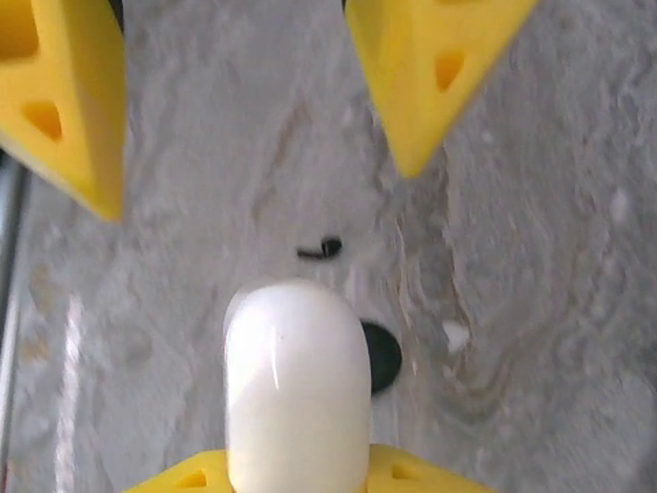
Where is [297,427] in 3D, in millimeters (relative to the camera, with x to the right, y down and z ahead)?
(-4, 26, 74)

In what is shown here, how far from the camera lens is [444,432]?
0.335 meters

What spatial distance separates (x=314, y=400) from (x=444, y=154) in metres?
0.389

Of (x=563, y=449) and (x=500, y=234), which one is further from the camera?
(x=500, y=234)

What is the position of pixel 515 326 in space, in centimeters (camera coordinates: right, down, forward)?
(12.8, 5.5, 37.4)

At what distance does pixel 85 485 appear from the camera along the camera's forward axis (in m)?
0.300

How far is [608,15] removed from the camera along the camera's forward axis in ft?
1.756

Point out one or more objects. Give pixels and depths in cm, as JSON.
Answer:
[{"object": "white charging case", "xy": [296, 400], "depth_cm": 7.5}, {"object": "tiny black bud", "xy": [323, 247], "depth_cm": 38.6}]

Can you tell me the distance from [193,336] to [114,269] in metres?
0.078

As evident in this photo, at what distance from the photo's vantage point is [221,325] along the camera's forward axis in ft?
1.167

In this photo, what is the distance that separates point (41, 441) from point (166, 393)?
0.080m

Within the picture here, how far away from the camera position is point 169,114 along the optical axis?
43.8 centimetres

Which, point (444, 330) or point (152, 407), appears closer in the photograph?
point (152, 407)

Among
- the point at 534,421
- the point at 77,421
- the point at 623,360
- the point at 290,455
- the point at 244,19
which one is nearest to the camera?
the point at 290,455

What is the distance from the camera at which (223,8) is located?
50.1 centimetres

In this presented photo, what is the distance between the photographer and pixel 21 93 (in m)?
0.075

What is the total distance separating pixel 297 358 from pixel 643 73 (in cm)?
53.9

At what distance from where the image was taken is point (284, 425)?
0.244ft
